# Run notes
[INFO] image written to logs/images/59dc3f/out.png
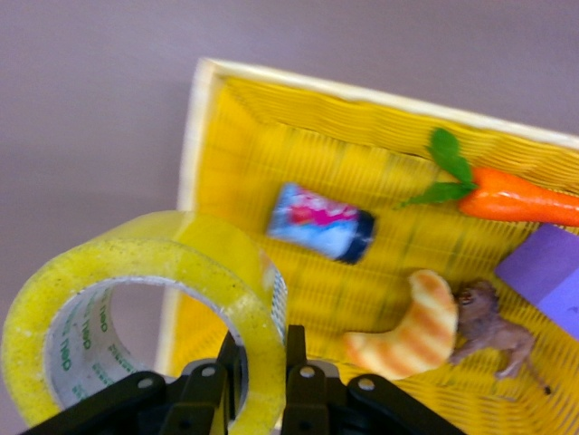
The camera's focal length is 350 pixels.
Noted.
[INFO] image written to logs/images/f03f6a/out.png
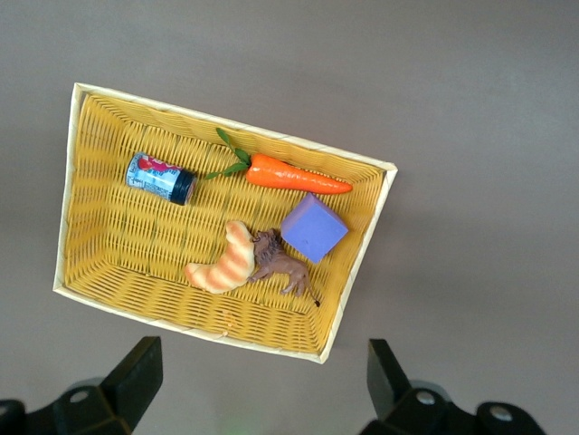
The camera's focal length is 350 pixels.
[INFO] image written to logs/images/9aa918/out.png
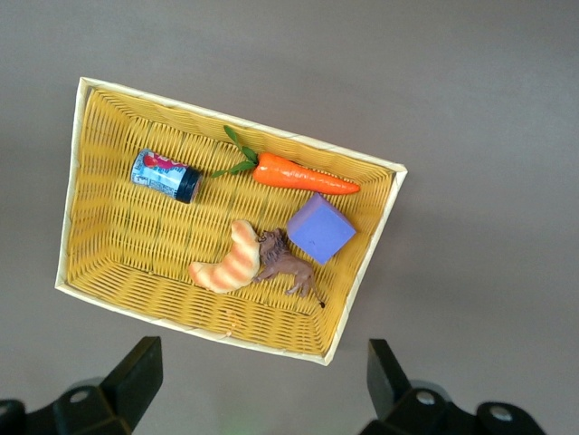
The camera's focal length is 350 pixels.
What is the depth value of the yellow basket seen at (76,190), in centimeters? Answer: The yellow basket seen at (76,190) sits about 42.9 cm away.
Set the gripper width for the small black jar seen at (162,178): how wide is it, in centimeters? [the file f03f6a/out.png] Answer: Maybe 4.2 cm.
